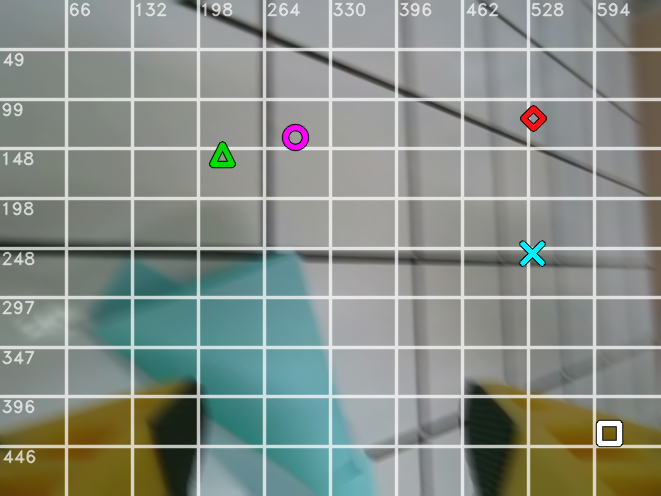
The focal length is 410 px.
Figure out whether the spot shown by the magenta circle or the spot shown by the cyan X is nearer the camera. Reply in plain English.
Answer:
Looks like the spot shown by the magenta circle.
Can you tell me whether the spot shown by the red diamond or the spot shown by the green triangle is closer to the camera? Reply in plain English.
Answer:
That's the spot shown by the green triangle.
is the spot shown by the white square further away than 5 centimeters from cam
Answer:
Yes
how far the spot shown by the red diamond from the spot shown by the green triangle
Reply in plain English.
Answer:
approx 30.1 centimeters
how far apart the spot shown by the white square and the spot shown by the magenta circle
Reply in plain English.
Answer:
I get 16.1 centimeters.
